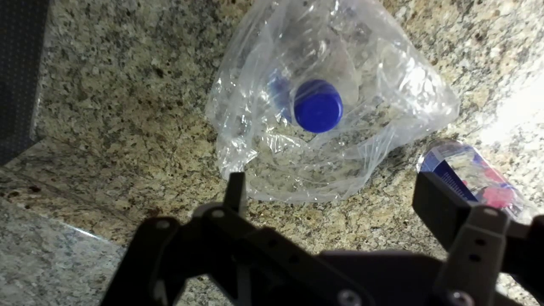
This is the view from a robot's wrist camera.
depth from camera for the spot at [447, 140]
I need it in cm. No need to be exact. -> 39
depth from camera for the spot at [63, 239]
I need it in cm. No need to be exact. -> 35
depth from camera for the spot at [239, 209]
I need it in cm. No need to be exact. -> 13
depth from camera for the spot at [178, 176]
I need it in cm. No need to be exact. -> 44
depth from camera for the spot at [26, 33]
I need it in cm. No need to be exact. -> 35
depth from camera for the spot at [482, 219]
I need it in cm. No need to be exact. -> 11
